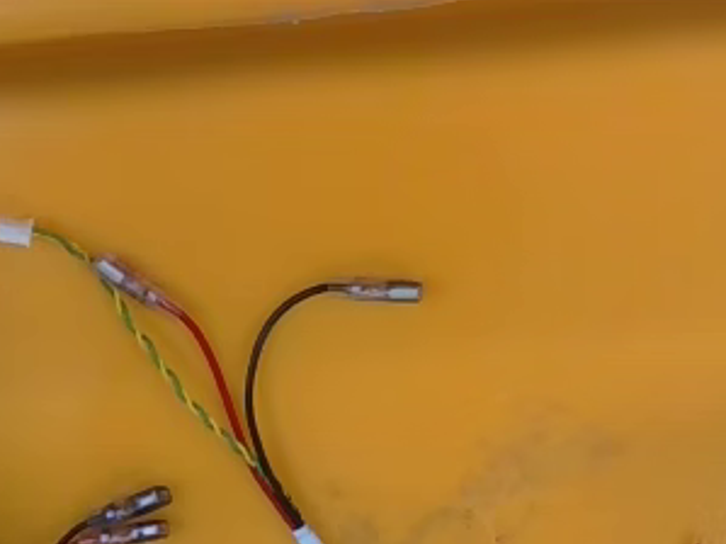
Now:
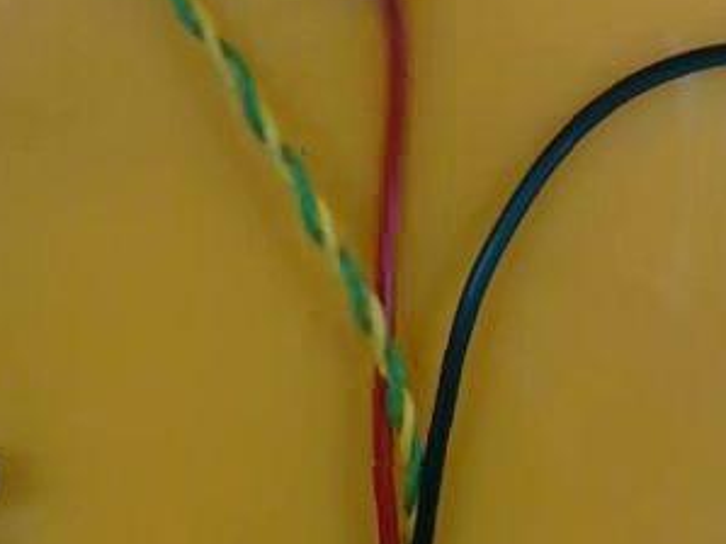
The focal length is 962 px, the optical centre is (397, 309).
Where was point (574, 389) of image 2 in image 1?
[362, 390]
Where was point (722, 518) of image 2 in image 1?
[438, 416]
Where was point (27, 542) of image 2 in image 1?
[189, 511]
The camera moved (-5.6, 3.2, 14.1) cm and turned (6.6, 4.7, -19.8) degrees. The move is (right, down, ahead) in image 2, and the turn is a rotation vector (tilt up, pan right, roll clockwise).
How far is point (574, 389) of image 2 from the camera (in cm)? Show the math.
Same point in image 1: (362, 390)
Lens distortion: small
Corrected for the turn = (362, 390) rotated by (-6.6, -4.7, 19.8) degrees = (238, 471)
Disparity in x = 238 − 574 = -336 px
Pixels from centre = 238 − 397 = -159 px
Depth = (focal length × move right − pixels from centre × move ahead) / disparity = (962 × (-5.6) − (-159) × 14.1) / (-336) = (-5387.2 − (-2241.9)) / (-336) = -3145.3 / (-336) = 9.4 cm
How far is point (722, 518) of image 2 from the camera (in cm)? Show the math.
Same point in image 1: (438, 416)
Lens distortion: small
Corrected for the turn = (438, 416) rotated by (-6.6, -4.7, 19.8) degrees = (302, 522)
Disparity in x = 302 − 722 = -420 px
Pixels from centre = 302 − 397 = -95 px
Depth = (focal length × move right − pixels from centre × move ahead) / disparity = (962 × (-5.6) − (-95) × 14.1) / (-420) = (-5387.2 − (-1339.5)) / (-420) = -4047.7 / (-420) = 9.6 cm
